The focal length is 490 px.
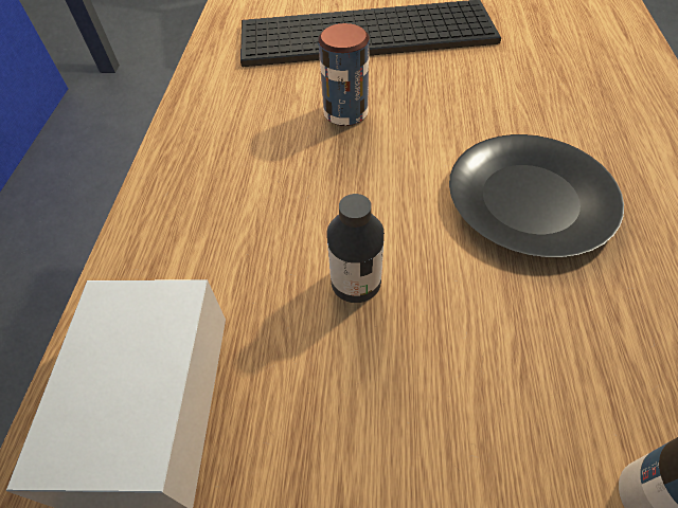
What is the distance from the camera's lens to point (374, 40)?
0.808m

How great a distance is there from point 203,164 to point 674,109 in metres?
0.676

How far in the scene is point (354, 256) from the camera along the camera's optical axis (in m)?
0.461

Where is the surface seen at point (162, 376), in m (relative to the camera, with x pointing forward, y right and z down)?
(0.403, -0.146, 0.101)

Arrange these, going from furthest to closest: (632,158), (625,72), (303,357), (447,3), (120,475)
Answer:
1. (447,3)
2. (625,72)
3. (632,158)
4. (303,357)
5. (120,475)

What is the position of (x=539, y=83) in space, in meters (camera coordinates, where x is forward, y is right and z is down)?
(0.752, 0.310, -0.264)

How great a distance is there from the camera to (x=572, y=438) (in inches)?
17.24

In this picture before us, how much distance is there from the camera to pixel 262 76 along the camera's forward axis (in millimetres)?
788

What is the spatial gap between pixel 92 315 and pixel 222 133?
0.356m

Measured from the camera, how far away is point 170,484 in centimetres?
36.5

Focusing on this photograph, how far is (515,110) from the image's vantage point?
71.4 cm

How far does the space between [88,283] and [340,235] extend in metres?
0.244

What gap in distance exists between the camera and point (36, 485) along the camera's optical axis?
35.6cm

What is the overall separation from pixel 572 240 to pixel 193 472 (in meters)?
0.461

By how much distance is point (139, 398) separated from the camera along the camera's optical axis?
393mm

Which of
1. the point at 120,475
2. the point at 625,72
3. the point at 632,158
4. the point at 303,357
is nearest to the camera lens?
the point at 120,475

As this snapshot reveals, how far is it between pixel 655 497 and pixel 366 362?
254mm

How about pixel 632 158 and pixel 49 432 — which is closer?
pixel 49 432

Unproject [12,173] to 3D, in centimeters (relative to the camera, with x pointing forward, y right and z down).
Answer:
(163.2, -109.6, -27.2)

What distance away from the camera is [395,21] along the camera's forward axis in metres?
0.842

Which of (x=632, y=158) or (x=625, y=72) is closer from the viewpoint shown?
(x=632, y=158)

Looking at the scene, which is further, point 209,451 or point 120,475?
point 209,451

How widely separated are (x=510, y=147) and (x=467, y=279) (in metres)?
0.218
